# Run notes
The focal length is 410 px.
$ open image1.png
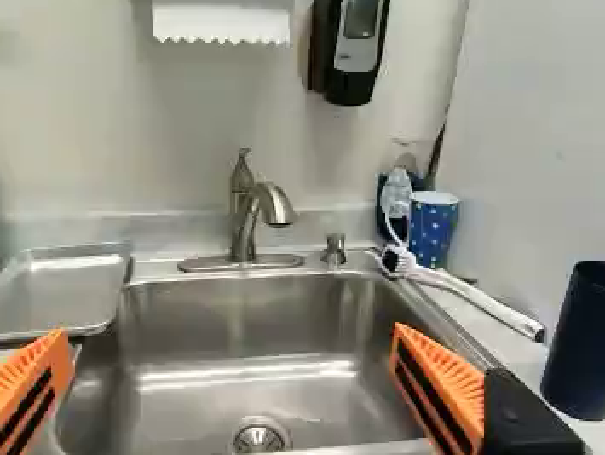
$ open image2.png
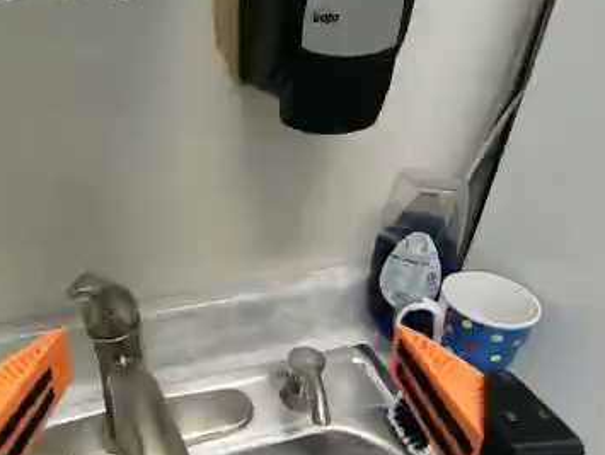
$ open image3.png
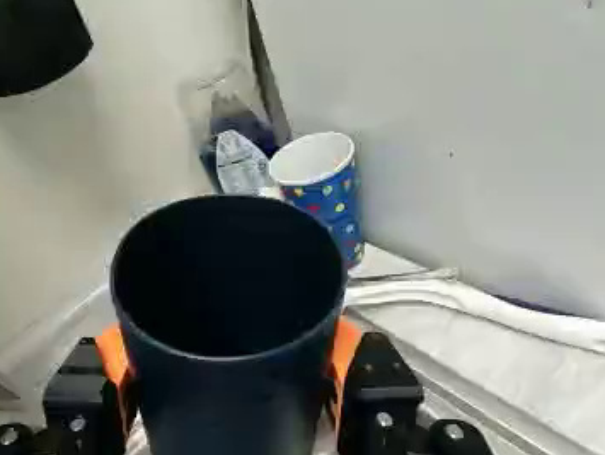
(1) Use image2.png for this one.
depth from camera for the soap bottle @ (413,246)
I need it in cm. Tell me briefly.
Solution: I'd say 47.8 cm.
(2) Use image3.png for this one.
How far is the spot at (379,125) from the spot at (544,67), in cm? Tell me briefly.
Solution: 14.3 cm or so.
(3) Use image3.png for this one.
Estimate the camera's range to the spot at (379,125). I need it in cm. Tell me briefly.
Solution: Looks like 40.0 cm.
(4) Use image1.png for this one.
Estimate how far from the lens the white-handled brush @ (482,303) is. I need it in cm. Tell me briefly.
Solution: Close to 72.8 cm.
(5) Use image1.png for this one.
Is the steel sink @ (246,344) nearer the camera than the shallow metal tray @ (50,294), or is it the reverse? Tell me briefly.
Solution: the shallow metal tray
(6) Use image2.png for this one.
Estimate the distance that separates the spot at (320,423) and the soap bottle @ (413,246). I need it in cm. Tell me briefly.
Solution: 21.3 cm or so.
